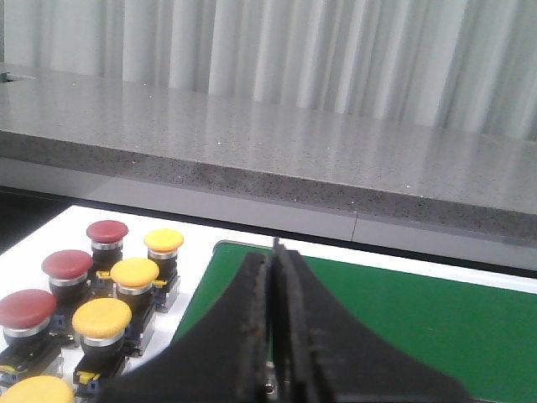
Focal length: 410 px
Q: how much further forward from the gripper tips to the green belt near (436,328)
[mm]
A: 173
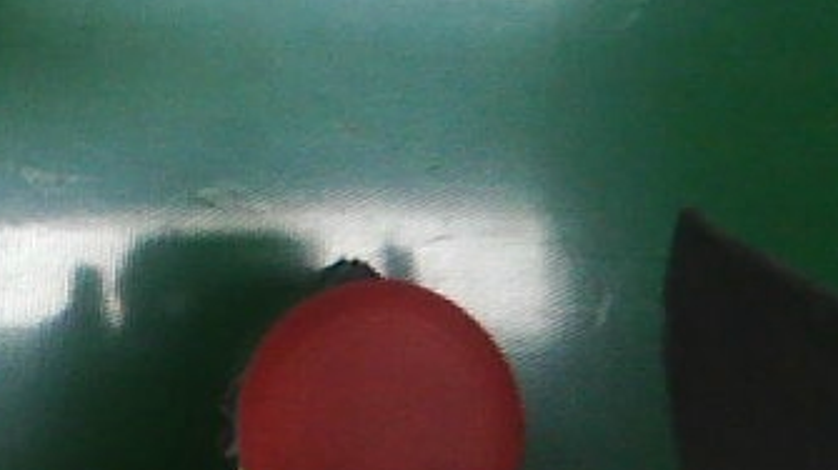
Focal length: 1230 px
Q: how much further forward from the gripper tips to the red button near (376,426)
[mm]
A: 26
